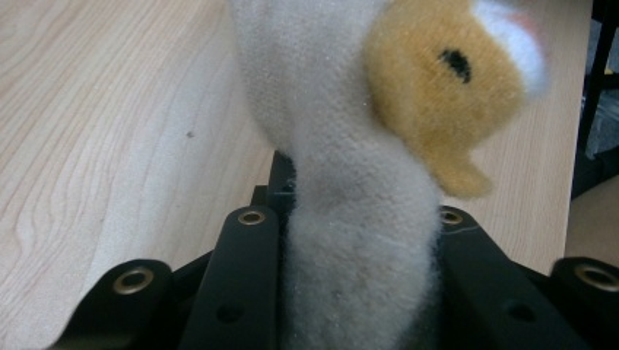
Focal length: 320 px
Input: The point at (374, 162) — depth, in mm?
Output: 64 millimetres
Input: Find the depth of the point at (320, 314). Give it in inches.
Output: 2.6 inches
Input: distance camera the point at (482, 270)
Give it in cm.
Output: 6.1 centimetres
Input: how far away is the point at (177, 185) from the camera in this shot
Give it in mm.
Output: 170 millimetres
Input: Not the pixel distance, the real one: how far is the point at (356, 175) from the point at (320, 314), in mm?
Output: 30 millimetres
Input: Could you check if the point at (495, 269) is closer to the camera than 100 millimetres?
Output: yes
